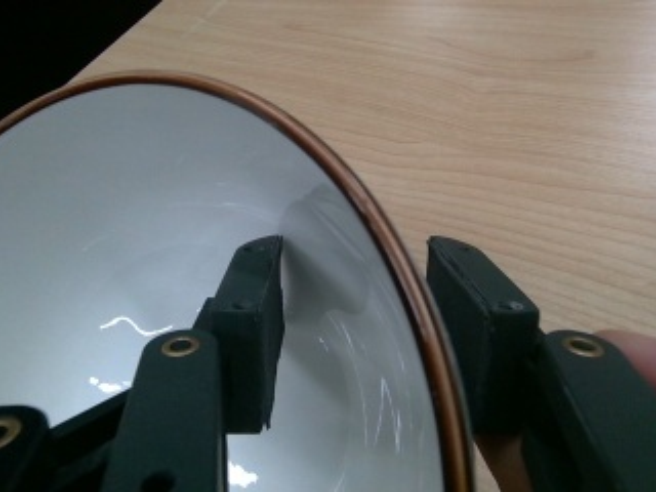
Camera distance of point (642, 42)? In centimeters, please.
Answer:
Approximately 25.2 centimeters
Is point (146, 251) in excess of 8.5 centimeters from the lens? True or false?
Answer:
True
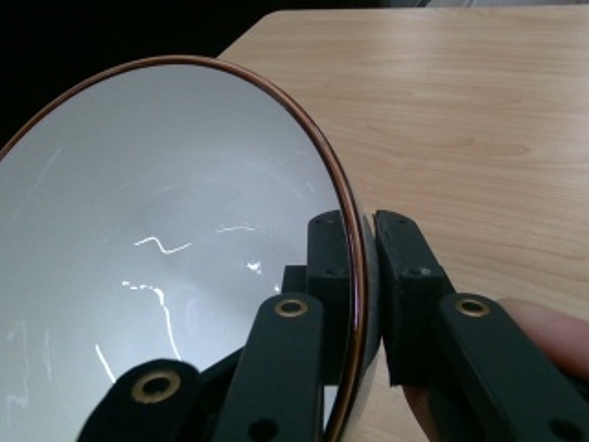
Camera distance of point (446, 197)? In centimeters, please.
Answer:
Approximately 29.0 centimeters
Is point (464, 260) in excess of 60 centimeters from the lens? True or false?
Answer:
False
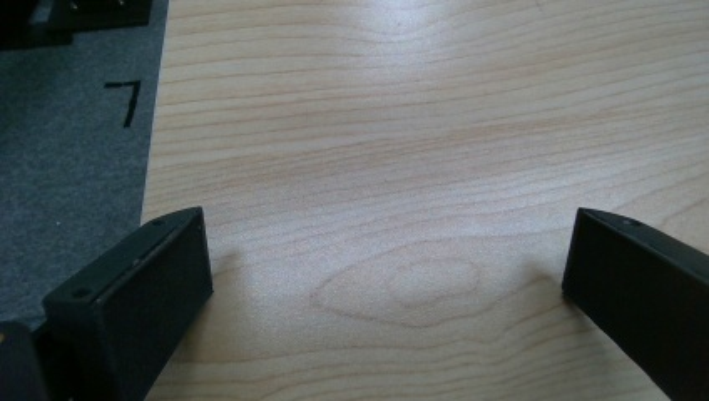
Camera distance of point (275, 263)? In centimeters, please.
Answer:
Approximately 9.6 centimeters
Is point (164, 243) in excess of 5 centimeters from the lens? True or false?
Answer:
True
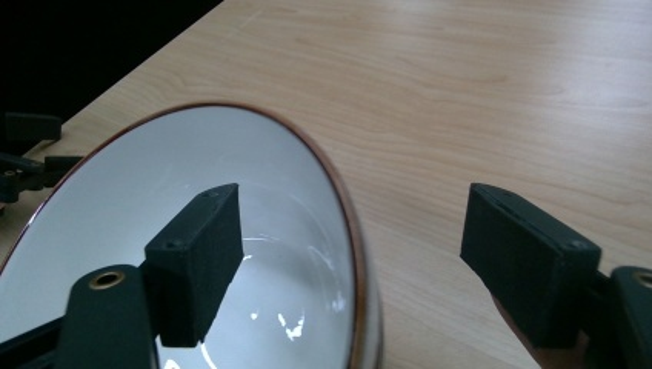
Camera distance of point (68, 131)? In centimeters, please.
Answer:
Approximately 33.2 centimeters
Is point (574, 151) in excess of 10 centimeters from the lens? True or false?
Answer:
True
